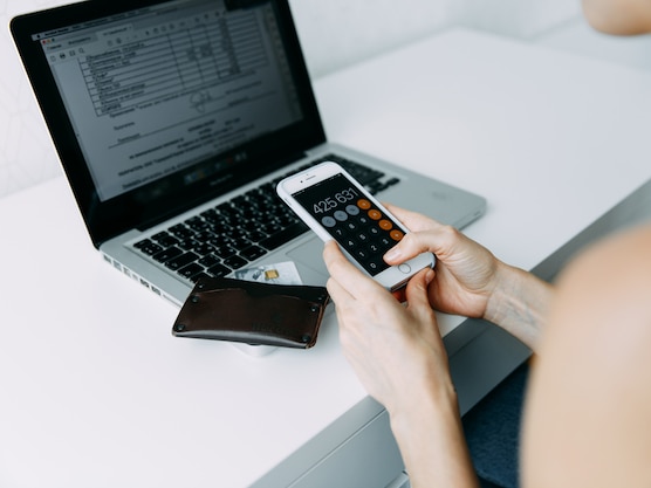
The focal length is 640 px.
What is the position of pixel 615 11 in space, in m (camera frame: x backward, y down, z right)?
(-0.41, -0.15, 0.19)

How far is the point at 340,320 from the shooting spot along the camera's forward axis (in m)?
0.51

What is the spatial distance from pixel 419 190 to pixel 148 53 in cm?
33

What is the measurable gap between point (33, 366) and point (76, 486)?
14cm

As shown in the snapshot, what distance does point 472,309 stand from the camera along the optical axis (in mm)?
572

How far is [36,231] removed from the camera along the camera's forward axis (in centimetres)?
72

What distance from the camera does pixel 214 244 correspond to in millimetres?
627

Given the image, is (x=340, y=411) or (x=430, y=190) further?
(x=430, y=190)

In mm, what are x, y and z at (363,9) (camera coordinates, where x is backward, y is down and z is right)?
(-1122, -412, 67)

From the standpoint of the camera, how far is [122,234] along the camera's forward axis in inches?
26.1

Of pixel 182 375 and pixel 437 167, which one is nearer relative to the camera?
pixel 182 375

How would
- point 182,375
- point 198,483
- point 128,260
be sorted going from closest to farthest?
point 198,483, point 182,375, point 128,260

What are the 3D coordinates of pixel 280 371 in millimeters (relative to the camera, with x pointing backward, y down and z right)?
(-512, 102, -36)

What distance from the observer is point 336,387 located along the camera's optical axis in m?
0.50

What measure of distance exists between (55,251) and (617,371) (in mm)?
579

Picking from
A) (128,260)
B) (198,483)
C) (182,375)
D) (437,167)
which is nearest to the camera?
(198,483)

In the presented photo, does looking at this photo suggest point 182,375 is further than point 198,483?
Yes

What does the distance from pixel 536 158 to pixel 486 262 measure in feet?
0.94

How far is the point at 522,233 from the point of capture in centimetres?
66

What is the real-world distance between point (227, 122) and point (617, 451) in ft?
1.85

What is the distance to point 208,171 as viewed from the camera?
0.72 metres

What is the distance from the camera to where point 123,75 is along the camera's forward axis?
26.0 inches

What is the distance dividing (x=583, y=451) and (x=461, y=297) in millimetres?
282
